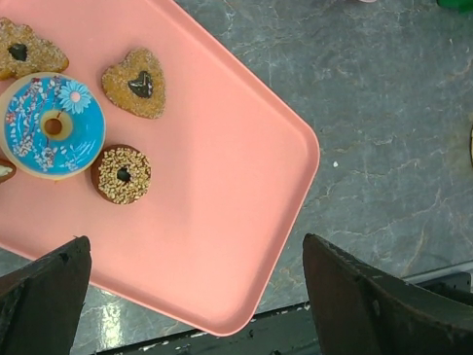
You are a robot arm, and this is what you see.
Input: Swinging the camera right or left: which one points it more away from the sesame donut at pixel column 122, row 169?
Output: Right.
Input: Viewing this photo on a small screen that starts at the top and scrolls down, which of the sesame donut at pixel column 122, row 169 or the brown cookie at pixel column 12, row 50 comes into view first?
Output: The brown cookie.
Input: To crop the brown cookie out of the photo while keeping the sesame donut at pixel column 122, row 169, which edge should you trim from: bottom or top?
Output: Top.
Input: Which way, right or left in the image, would the sesame donut at pixel column 122, row 169 be shoved if the blue iced donut at pixel column 51, row 125 were pushed straight into it?
Output: Right.
